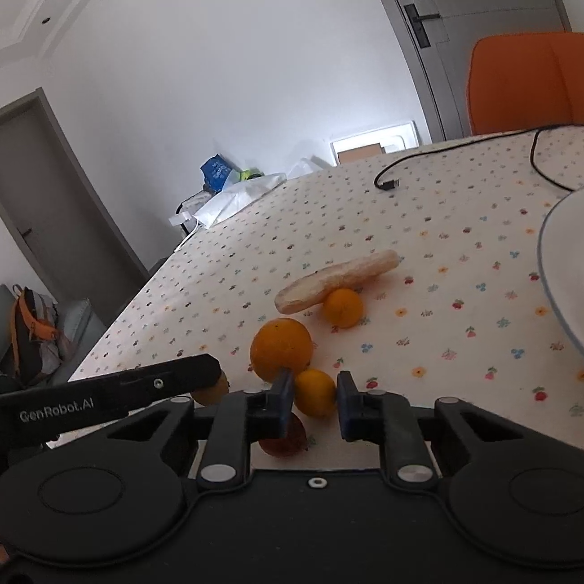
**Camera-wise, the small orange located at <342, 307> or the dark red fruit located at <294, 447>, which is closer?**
Closer: the dark red fruit

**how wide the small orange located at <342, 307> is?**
I'd put it at 1.0 inches.

